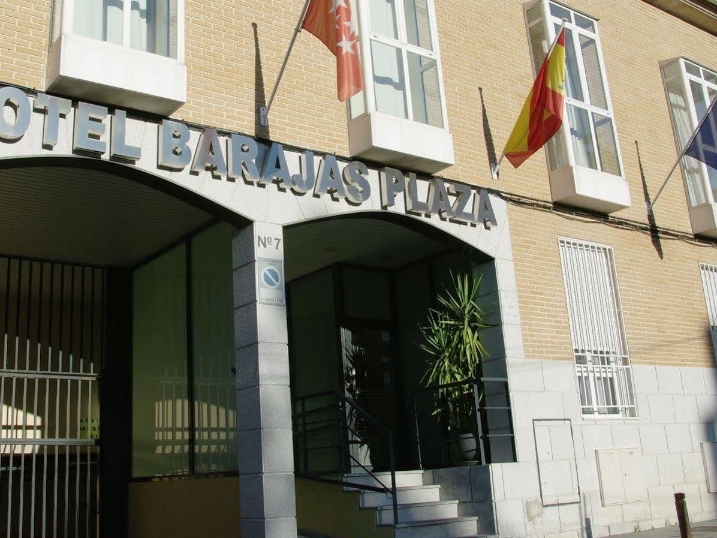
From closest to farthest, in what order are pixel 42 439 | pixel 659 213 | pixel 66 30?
1. pixel 66 30
2. pixel 42 439
3. pixel 659 213

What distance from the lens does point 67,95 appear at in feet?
25.6

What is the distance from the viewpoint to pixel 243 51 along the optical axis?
30.8ft

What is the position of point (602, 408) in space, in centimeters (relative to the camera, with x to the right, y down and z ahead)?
(324, 185, 1182)

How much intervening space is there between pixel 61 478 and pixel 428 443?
514cm

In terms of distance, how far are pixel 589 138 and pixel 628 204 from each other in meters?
1.11

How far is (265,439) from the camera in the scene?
8.25m

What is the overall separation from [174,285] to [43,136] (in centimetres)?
371

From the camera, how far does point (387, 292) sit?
43.4ft

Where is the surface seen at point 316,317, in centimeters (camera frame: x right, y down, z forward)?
(-65, 74, 1299)

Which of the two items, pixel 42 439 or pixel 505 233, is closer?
pixel 42 439

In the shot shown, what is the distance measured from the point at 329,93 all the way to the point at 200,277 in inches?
108

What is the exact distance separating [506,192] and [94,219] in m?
5.39

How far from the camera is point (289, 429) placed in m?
8.44

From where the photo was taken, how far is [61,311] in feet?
36.0

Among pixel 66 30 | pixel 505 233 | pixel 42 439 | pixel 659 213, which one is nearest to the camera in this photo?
pixel 66 30

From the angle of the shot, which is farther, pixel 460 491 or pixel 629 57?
pixel 629 57

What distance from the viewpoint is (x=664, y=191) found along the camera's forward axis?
551 inches

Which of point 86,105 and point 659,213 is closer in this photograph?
point 86,105

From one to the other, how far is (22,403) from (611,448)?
314 inches

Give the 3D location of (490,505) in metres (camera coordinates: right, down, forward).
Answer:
(1.46, 2.64, 9.82)

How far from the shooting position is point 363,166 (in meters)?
9.87

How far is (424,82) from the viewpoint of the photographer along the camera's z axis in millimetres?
10783
